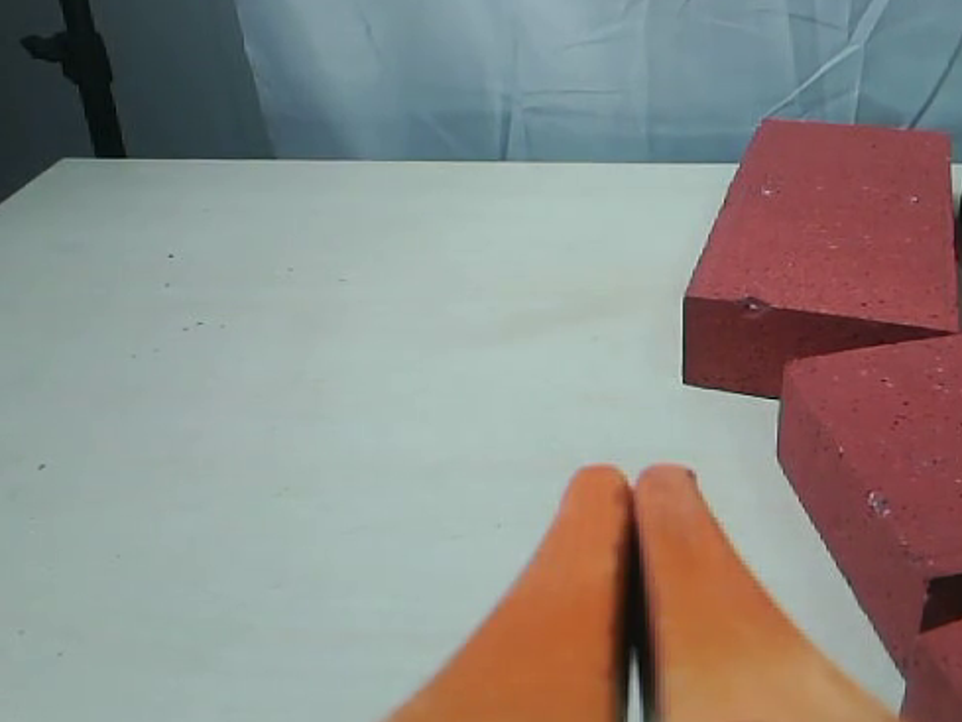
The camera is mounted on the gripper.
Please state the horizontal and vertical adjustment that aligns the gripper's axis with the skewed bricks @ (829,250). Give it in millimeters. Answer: 101 millimeters right / 79 millimeters down.
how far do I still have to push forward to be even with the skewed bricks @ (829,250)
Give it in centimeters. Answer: 35.0 centimeters.
